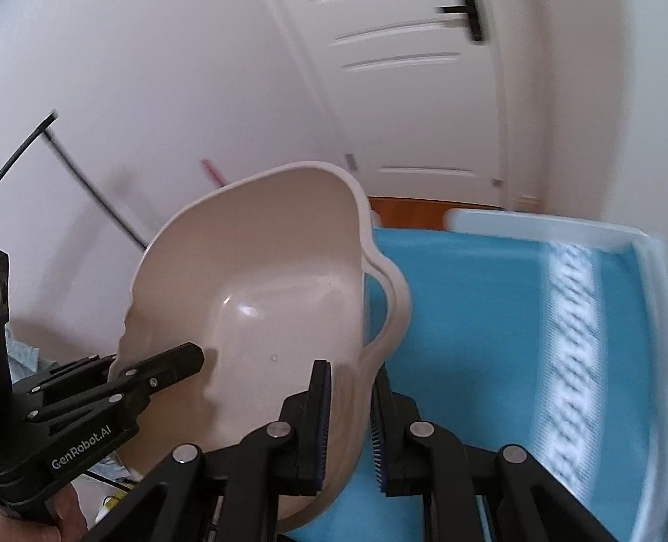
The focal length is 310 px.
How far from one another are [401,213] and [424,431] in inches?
61.77

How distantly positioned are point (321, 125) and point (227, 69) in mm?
612

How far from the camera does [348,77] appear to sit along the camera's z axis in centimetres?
118.7

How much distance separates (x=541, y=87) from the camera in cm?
85.1

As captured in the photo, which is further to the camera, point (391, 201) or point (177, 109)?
point (391, 201)

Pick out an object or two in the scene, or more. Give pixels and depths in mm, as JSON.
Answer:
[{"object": "blue-clothed table", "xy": [485, 313], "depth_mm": 284}]

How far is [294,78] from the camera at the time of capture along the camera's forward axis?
119.7 centimetres

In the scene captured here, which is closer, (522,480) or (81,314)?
(522,480)

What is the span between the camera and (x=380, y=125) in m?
1.34

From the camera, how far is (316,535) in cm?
20.8

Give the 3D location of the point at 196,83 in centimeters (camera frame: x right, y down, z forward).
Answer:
(-46.1, -63.8, 80.9)

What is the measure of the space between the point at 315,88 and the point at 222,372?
146.5cm

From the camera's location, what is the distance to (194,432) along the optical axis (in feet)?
0.51

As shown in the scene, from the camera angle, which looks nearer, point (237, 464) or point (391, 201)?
point (237, 464)

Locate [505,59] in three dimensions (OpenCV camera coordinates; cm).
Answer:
(64.9, -84.5, 83.3)

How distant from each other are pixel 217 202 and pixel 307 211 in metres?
0.05

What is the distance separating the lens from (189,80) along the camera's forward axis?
78.5 centimetres

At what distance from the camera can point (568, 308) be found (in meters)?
0.24
